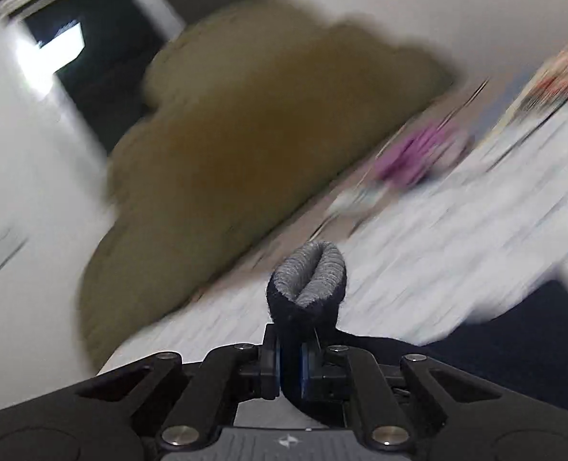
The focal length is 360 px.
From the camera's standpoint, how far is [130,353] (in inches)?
29.29

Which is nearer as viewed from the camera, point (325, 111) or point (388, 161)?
point (388, 161)

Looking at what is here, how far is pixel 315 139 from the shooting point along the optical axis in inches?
49.37

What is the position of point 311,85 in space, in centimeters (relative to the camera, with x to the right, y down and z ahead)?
(10.1, -54.6, 126.3)

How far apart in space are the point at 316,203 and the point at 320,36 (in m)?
0.712

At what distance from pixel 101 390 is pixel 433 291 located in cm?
30.0

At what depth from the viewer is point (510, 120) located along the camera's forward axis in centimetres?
71.4

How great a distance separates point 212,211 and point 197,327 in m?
0.533

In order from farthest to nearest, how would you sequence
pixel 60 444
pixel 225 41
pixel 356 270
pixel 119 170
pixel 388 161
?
pixel 225 41
pixel 119 170
pixel 388 161
pixel 356 270
pixel 60 444

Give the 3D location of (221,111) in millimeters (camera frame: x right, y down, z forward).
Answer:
(-206, -396, 1128)

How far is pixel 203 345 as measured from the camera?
1.779 ft

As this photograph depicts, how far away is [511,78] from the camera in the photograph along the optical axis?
1035mm

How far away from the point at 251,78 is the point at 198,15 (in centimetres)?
37.1

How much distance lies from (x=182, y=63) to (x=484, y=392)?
1255mm

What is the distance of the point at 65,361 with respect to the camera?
0.923 metres

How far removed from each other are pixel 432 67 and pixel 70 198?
166.9cm

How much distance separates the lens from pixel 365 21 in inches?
56.38

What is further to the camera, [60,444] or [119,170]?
[119,170]

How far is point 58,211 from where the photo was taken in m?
0.969

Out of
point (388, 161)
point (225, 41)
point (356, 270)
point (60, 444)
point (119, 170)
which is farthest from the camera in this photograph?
point (225, 41)

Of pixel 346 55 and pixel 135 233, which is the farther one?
pixel 346 55

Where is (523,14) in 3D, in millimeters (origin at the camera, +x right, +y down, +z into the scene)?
(1071, -1003, 1122)

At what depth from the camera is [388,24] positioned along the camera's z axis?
1.493m
